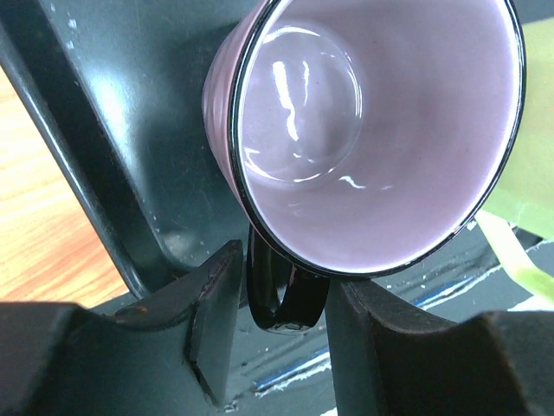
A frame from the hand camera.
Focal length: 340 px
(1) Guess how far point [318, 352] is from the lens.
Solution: 224mm
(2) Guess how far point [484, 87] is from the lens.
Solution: 100mm
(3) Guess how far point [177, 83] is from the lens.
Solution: 145mm
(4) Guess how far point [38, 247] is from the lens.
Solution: 149mm
